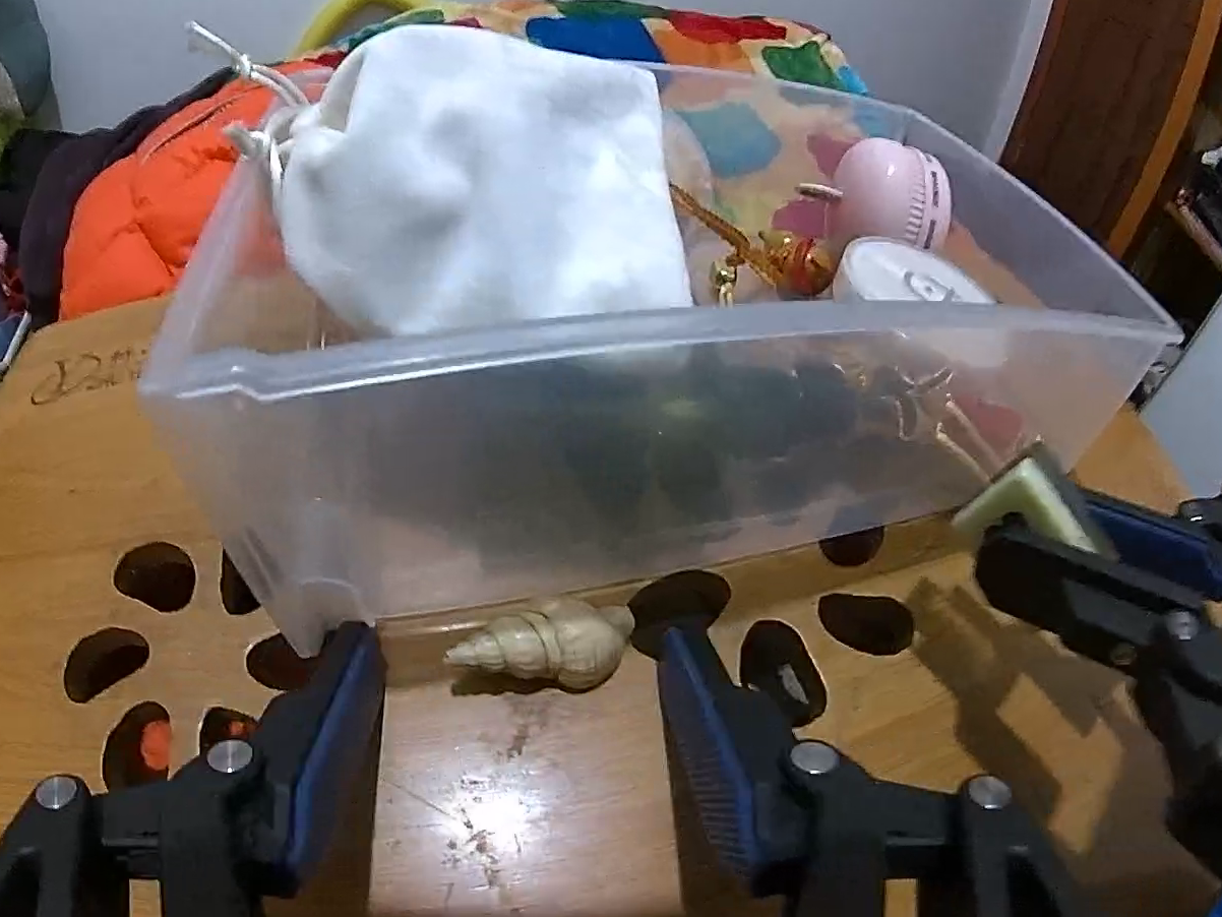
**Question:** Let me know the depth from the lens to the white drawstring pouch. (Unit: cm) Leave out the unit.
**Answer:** 10.4

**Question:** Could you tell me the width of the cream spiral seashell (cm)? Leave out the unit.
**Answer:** 1.6

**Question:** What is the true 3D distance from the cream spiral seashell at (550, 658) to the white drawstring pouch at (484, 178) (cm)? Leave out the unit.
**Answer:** 9.0

